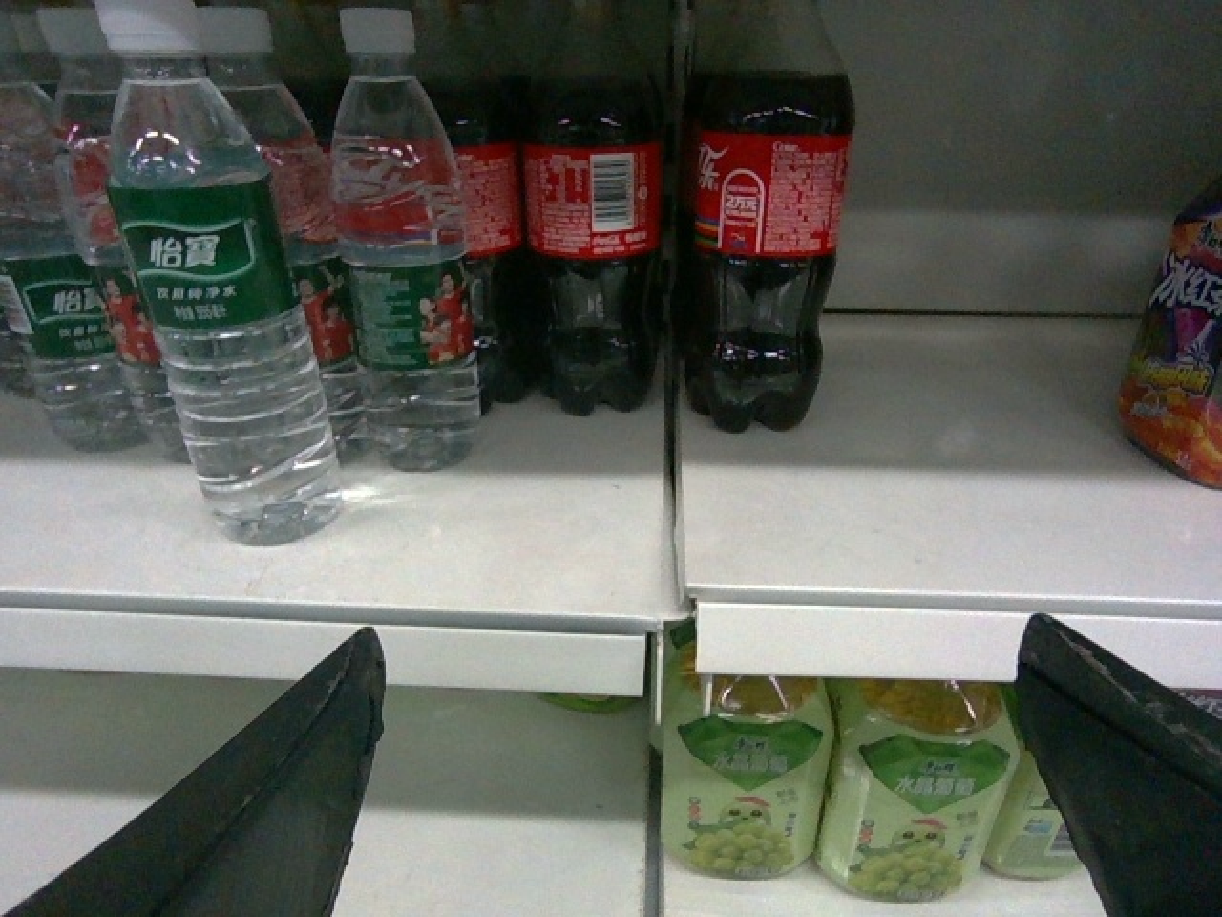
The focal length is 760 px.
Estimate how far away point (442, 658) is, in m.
0.33
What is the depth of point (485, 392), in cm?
47.0
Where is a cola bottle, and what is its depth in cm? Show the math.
Pixel: (774, 115)
Endpoints: (695, 211), (839, 220)
Apparent span = sqrt((839 - 695)^2 + (220 - 211)^2) = 144 px
Physical span ≈ 7.6 cm
Depth = focal length * physical span / apparent span = 760 * 7.6 / 144 = 40.1 cm
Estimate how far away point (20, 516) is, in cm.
38.7
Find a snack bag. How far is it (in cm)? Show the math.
Pixel: (927, 749)
Endpoints: (832, 784), (1001, 796)
Apparent span = sqrt((1001 - 832)^2 + (796 - 784)^2) = 169 px
Physical span ≈ 8.7 cm
Depth = focal length * physical span / apparent span = 760 * 8.7 / 169 = 39.1 cm
